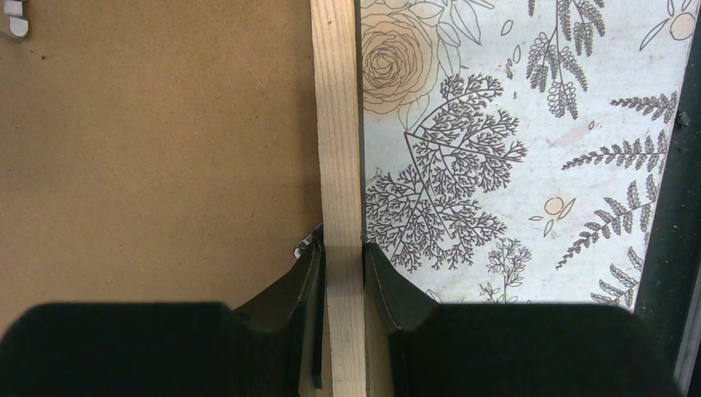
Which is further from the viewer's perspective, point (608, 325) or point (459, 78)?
point (459, 78)

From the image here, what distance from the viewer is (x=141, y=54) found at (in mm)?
137

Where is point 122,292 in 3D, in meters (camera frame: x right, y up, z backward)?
(-0.111, -0.043, -0.170)

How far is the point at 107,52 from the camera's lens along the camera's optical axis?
0.138 m

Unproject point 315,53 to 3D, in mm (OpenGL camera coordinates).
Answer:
(-12, 50, -119)

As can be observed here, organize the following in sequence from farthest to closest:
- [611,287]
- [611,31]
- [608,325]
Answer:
[611,287] > [611,31] > [608,325]

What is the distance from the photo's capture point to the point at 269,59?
0.132 meters

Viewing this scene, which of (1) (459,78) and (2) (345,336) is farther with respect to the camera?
(2) (345,336)

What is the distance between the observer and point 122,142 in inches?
5.79

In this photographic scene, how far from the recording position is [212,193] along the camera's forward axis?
14.9 cm

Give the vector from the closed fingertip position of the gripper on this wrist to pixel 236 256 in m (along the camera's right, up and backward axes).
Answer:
(-0.049, -0.006, -0.009)

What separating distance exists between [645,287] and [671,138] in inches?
2.64

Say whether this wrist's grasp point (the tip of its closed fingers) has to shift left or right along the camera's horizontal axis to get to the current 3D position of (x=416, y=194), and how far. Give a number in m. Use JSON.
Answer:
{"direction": "right", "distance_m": 0.029}

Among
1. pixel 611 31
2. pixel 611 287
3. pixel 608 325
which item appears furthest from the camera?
pixel 611 287

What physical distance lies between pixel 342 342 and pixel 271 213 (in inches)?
2.54

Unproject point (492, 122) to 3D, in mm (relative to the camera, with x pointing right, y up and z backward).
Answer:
(55, 31, -138)

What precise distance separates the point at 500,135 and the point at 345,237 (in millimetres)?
73

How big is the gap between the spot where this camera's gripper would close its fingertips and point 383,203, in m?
0.024

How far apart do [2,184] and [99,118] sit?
2.47 inches

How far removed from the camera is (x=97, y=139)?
148 millimetres

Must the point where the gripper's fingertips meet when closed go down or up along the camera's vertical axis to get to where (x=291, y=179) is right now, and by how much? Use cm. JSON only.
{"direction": "up", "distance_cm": 2.8}

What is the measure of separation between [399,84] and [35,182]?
0.544 feet

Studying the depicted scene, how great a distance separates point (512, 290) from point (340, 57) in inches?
4.77

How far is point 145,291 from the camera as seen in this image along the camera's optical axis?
0.168 metres

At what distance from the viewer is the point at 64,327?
32 millimetres

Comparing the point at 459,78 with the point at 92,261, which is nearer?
the point at 459,78

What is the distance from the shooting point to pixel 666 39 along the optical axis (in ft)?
0.403
